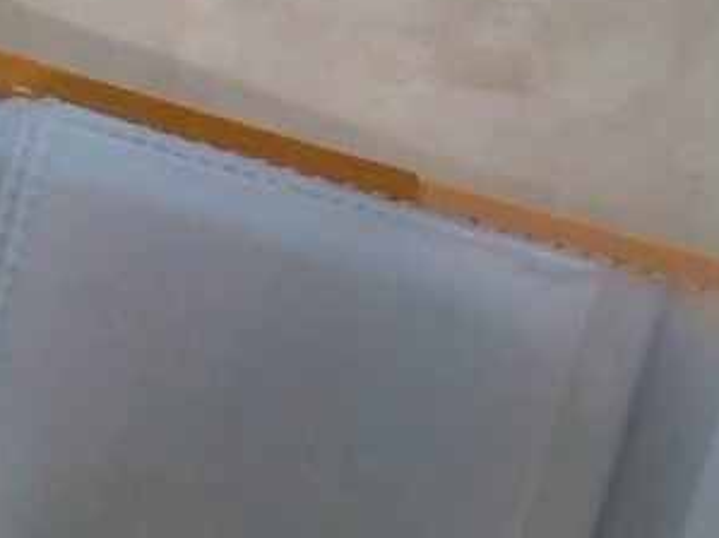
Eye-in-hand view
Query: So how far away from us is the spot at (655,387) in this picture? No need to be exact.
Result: ~10 centimetres
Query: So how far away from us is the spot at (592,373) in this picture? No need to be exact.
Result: ~10 centimetres
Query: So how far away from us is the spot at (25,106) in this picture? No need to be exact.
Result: ~10 centimetres
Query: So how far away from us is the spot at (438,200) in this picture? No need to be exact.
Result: ~10 centimetres
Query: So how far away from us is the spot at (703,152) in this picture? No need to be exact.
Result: ~10 centimetres
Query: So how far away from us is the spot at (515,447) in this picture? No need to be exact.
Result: ~10 centimetres
